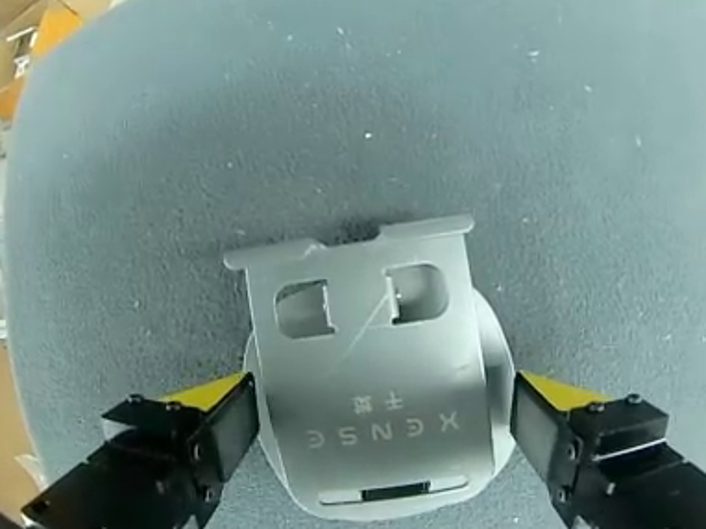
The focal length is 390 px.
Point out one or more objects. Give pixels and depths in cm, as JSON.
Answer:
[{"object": "metal phone stand", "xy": [366, 344], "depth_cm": 9.9}]

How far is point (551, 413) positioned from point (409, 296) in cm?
4.8

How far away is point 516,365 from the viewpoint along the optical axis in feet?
0.383

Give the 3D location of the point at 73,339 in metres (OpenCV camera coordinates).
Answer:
(-0.119, 0.033, 0.132)

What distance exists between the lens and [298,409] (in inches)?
3.91

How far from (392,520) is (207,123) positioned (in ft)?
0.521

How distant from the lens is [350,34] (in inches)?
4.95

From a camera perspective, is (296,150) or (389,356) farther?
(296,150)

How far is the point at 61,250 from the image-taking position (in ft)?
0.440

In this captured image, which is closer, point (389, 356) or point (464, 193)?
point (389, 356)

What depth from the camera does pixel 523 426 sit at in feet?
0.302

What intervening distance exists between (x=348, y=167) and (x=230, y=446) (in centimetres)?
9.1

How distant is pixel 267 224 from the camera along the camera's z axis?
125 mm

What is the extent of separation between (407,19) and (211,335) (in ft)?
0.440

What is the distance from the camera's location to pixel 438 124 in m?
0.122

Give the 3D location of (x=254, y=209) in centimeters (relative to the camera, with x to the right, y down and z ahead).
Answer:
(-3.3, -1.8, 12.6)

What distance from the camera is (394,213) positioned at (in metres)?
0.122
